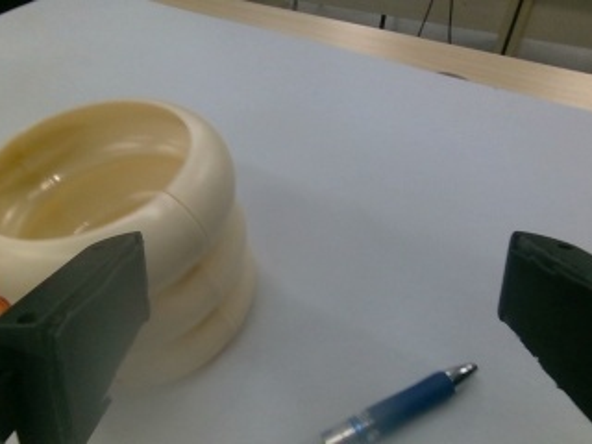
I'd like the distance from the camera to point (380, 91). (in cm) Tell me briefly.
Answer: Point (380, 91) is at a depth of 34.3 cm.
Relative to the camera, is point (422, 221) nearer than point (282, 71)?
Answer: yes
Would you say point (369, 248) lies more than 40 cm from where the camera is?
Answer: no
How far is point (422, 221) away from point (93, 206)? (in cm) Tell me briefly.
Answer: As the crow flies, point (422, 221) to point (93, 206) is 18.5 cm.
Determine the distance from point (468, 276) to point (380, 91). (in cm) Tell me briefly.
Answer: Going straight from point (468, 276) to point (380, 91) covers 18.9 cm.
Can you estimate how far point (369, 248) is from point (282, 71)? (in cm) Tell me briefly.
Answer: Straight-line distance, point (282, 71) to point (369, 248): 21.6 cm.
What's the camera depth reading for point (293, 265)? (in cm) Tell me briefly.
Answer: Point (293, 265) sits 22.9 cm from the camera.
